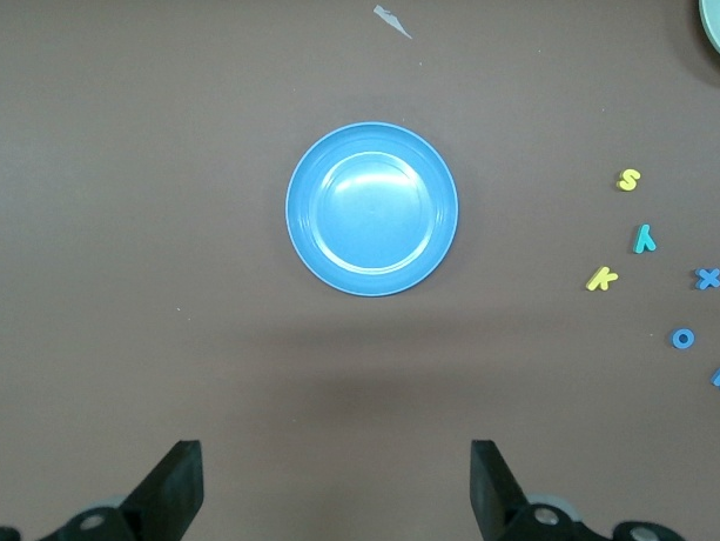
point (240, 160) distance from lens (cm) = 55
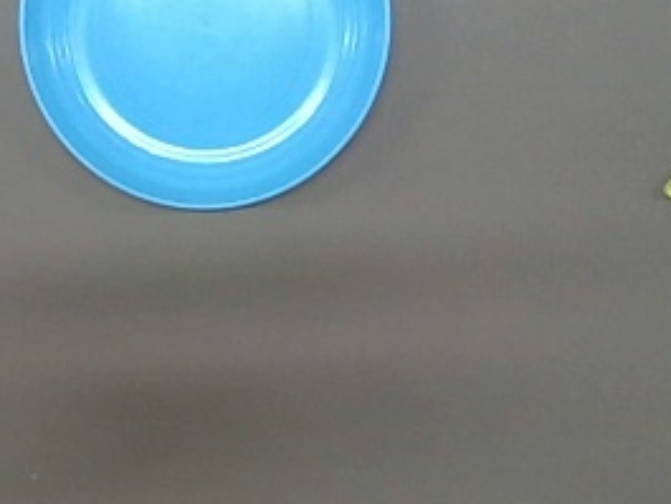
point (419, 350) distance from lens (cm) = 58
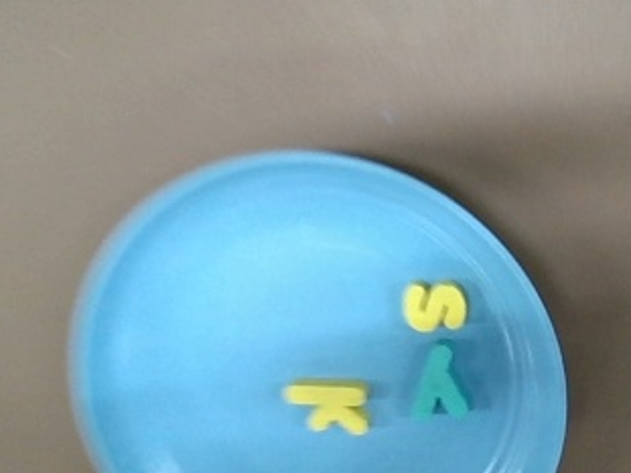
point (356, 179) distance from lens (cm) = 29
